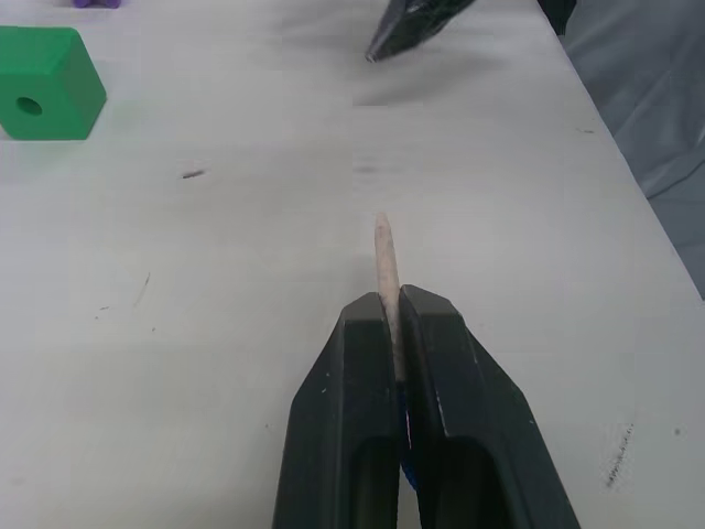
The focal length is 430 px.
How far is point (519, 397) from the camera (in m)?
0.066
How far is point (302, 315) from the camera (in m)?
0.120
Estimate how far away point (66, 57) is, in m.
0.146
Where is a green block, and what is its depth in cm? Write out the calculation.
Location: (52, 93)
Edge pixels: (52, 28), (52, 139)
Size in the image = 139 - 28 = 111 px
Real size ≈ 3.8 cm
Distance from the camera = focal length · real size / size in the image = 430 · 3.8 / 111 = 14.7 cm
